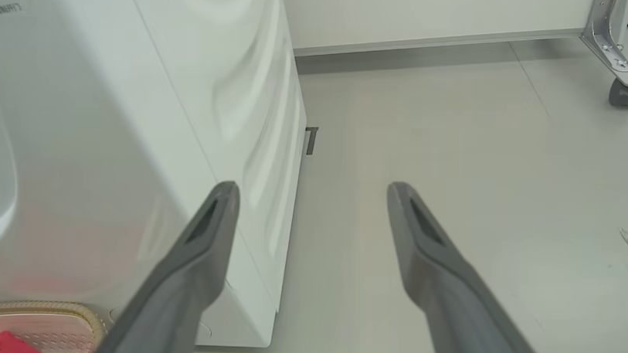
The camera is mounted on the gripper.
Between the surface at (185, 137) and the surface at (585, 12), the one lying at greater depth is the surface at (585, 12).
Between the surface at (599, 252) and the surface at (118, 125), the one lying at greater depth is the surface at (599, 252).
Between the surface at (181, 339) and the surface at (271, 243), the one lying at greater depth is the surface at (271, 243).
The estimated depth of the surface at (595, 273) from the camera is 51.4 cm.
